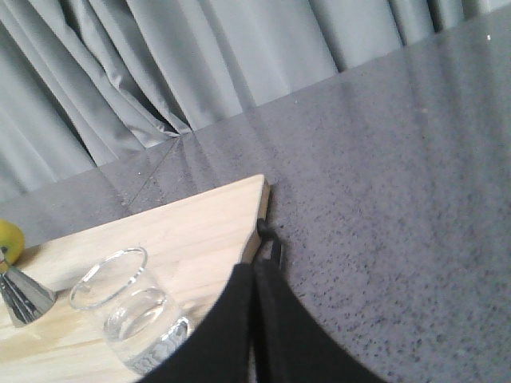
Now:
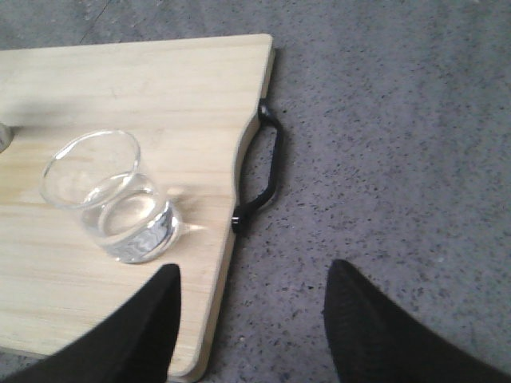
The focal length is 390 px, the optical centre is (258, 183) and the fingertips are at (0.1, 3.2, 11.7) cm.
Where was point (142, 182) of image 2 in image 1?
[156, 296]
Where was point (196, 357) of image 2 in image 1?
out of view
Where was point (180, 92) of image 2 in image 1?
[193, 231]
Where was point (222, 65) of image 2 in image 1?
[226, 204]
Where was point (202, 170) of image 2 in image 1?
[211, 283]
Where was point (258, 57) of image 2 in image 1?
[254, 191]
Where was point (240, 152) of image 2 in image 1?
[244, 262]
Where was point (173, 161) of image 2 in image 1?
[187, 283]
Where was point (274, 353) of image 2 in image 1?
out of view
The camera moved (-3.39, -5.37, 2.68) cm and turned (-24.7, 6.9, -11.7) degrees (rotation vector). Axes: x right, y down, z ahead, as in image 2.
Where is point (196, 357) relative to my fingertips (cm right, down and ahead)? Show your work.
Same point in image 1: out of view, so can't triangulate
Estimated depth ~ 17.7 cm
Right of the camera = (x - centre x) * depth / focal length = (196 - 258) * 17.7 / 390 = -2.8 cm
Down from the camera = (y - centre y) * depth / focal length = (357 - 183) * 17.7 / 390 = 7.9 cm
From the fingertips = (right, down, depth) - fingertips = (-2.8, 7.9, 17.7) - (0.1, 3.2, 11.7) = (-2.9, 4.7, 6.0) cm
Would closing now pinch that exact spot? no
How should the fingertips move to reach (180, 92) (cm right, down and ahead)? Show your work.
Same point in image 1: (193, 231)
Lens distortion: small
Without the rotation = (193, 231) rotated by (24.7, -6.9, 11.7) degrees = (148, 37)
Disparity in y = 37 - 92 = -55 px
Pixels from centre = 37 - 183 = -146 px
Depth = (focal length * move down - pixels from centre * move ahead) / disparity = (390 * (-5.37) - (-146) * 2.68) / (-55) = (-2094.3 - (-391.28)) / (-55) = -1703.02 / (-55) = 31.0 cm
Right of the camera = (x - centre x) * depth / focal length = (180 - 258) * 31.0 / 390 = -6.2 cm
Down from the camera = (y - centre y) * depth / focal length = (92 - 183) * 31.0 / 390 = -7.2 cm
From the fingertips = (right, down, depth) - fingertips = (-6.2, -7.2, 31.0) - (0.1, 3.2, 11.7) = (-6.3, -10.4, 19.3) cm
Would closing now pinch that exact spot? no
